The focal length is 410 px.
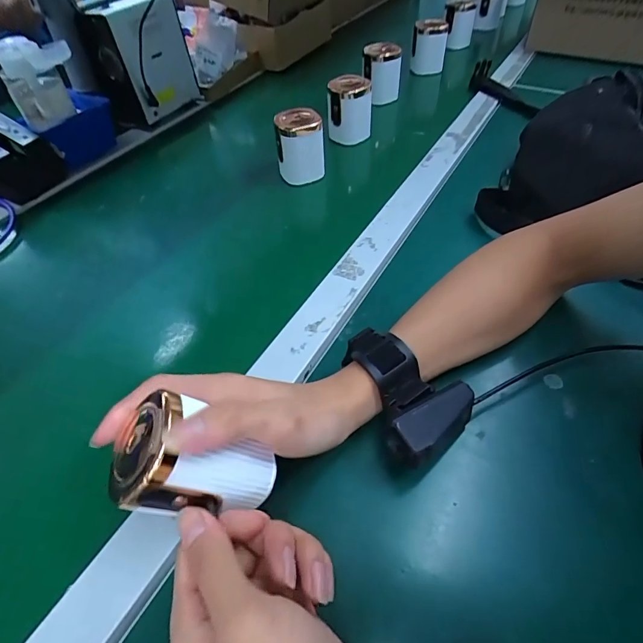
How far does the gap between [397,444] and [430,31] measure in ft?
2.525

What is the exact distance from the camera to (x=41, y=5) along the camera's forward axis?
50.7 cm

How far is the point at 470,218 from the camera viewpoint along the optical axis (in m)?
0.455

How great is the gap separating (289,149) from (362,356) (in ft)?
1.043

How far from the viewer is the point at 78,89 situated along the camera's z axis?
58.4 cm

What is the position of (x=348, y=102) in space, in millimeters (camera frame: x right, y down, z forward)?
(35, -288, 537)

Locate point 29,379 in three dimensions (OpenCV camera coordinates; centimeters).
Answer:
(-46.3, 9.1, 64.8)

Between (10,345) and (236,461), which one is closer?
(236,461)

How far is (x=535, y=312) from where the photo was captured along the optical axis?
1.078ft

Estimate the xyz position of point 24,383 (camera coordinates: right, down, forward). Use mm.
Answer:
(-466, 98, 641)

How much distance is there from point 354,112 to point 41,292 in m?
0.529

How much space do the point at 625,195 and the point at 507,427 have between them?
0.190 m

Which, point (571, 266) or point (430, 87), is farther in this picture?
point (430, 87)

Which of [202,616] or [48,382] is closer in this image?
[202,616]

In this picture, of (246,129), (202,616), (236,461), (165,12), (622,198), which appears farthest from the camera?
(246,129)

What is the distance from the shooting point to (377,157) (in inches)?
29.89

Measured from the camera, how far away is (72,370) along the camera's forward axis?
2.274 ft

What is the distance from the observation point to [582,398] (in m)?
0.311

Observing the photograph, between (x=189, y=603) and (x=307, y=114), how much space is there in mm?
488

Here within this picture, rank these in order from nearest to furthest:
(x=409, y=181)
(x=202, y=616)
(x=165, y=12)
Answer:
(x=202, y=616)
(x=409, y=181)
(x=165, y=12)

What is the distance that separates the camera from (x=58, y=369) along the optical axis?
67.8cm

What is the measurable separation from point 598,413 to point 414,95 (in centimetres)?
66.9

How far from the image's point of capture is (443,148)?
1.816 feet
